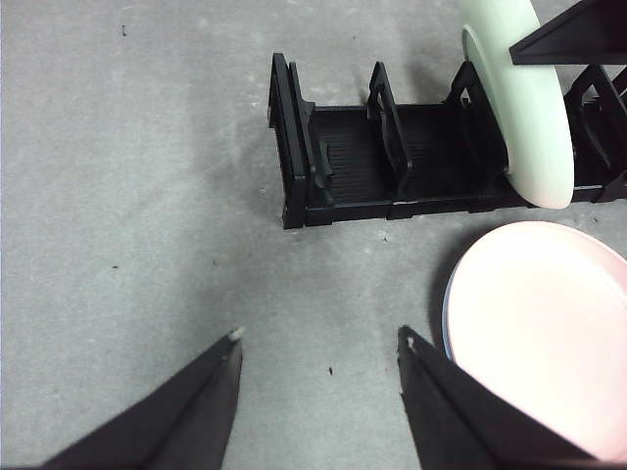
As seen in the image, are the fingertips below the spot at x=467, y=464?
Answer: no
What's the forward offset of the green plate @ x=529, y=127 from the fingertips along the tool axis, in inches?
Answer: 7.2 inches
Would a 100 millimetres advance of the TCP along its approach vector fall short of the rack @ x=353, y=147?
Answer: yes
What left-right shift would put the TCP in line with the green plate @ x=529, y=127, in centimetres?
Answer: 13.0 centimetres to the right
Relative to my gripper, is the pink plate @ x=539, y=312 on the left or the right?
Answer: right
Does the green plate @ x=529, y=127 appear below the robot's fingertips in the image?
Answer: no
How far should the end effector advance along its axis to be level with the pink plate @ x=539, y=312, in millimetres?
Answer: 222 millimetres
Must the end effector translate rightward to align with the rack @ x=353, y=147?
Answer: yes
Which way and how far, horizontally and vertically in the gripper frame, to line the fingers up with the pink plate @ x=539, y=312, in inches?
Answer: 7.1 inches to the right and 4.7 inches down
